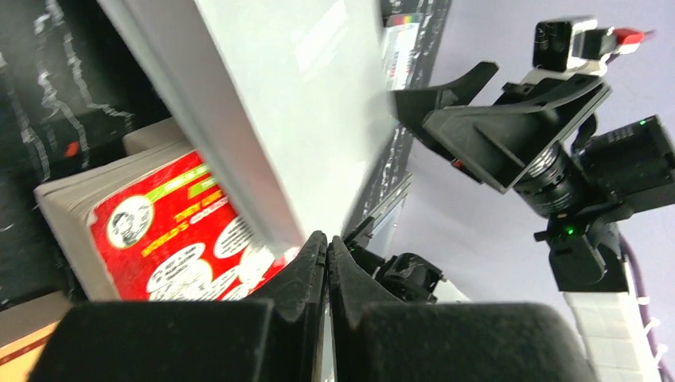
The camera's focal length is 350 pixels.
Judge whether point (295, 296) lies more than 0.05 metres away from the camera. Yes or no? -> yes
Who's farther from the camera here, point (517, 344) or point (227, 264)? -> point (227, 264)
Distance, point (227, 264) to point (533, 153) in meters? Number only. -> 0.226
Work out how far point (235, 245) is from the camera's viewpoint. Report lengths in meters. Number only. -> 0.217
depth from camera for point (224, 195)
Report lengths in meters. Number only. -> 0.191
